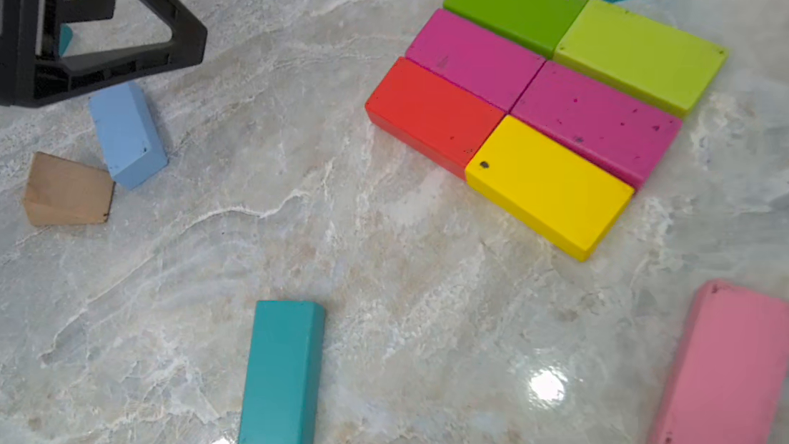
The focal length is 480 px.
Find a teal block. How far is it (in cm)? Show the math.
Position in the image: (281, 375)
Edges: (246, 370), (320, 379)
Size in pixels = sqrt((320 - 246)^2 + (379 - 370)^2) = 75 px
Actual size ≈ 3.3 cm
Distance from the camera = focal length * actual size / size in pixels = 480 * 3.3 / 75 = 21.1 cm
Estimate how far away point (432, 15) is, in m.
0.24
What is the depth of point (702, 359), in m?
0.17
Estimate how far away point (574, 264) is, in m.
0.20
